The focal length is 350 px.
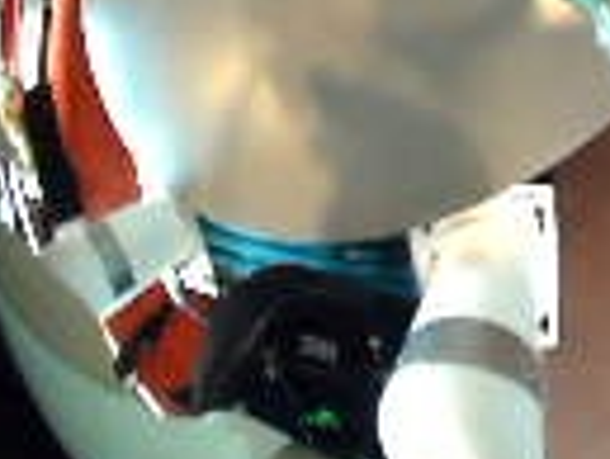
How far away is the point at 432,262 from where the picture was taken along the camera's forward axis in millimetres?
349

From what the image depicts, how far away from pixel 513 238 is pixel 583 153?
76.6 cm

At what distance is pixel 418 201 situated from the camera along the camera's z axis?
0.260 m

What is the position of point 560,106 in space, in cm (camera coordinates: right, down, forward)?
(14.5, -6.9, 17.1)

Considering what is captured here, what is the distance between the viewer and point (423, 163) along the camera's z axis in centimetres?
24.4

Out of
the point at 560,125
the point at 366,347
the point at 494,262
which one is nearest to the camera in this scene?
the point at 560,125

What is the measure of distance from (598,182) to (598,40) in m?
0.909

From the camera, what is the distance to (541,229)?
0.934 ft

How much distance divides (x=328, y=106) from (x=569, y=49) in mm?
176

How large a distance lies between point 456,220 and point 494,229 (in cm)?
3.6

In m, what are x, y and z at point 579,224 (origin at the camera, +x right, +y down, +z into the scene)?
(0.764, 0.040, 0.887)

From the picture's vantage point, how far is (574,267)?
3.158ft

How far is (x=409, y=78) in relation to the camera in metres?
0.223

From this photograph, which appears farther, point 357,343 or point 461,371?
point 357,343

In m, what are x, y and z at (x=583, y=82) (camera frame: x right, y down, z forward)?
(0.154, -0.081, 0.155)

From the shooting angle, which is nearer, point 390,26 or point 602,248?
point 390,26

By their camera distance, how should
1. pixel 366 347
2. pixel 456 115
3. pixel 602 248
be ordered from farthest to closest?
pixel 602 248, pixel 366 347, pixel 456 115

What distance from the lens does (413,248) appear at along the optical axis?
0.376 m

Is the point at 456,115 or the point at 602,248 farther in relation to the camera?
the point at 602,248

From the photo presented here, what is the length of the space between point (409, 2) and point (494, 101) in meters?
0.087

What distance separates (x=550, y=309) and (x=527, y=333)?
13.2cm

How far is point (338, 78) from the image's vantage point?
0.256 m

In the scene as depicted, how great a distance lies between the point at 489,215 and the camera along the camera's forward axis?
30.7 centimetres
